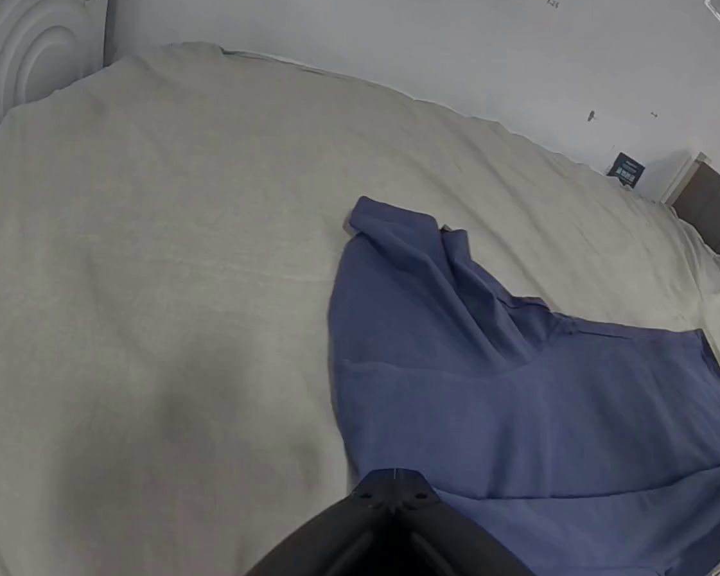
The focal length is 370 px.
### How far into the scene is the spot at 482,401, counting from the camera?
About 23.8 centimetres.

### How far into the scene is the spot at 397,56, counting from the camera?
About 94.6 centimetres.

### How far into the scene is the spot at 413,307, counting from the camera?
About 28.4 centimetres.

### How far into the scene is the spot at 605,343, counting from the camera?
About 32.7 centimetres.

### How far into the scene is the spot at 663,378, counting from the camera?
About 32.1 centimetres.

